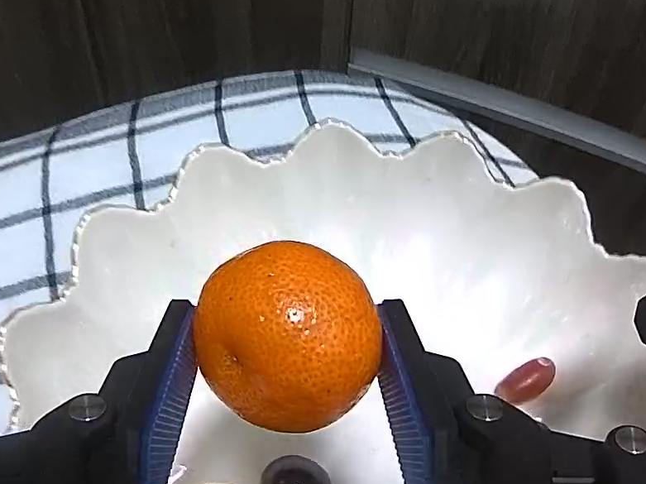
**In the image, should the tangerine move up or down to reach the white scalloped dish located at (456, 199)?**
up

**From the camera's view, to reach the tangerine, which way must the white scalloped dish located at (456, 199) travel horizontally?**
left

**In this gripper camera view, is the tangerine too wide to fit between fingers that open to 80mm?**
no

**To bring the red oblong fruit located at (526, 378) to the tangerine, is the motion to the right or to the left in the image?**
left

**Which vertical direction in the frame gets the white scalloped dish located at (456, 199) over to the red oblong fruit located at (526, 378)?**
down

